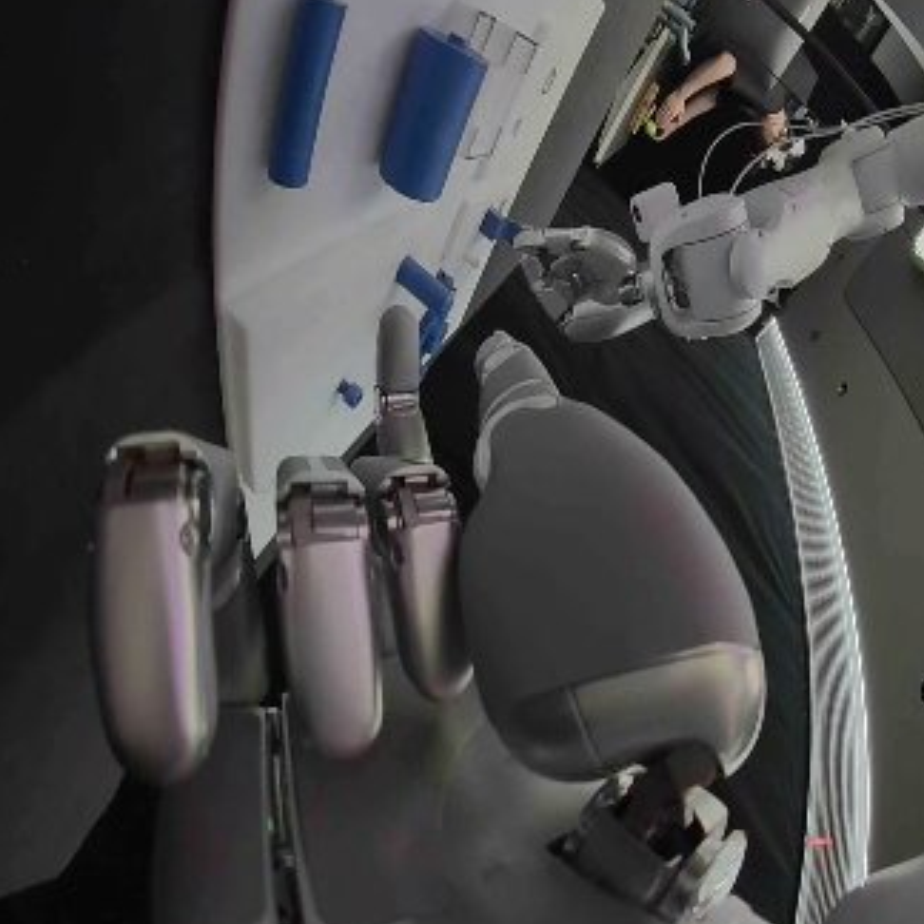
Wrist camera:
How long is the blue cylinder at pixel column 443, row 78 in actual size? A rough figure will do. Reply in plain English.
6 cm.
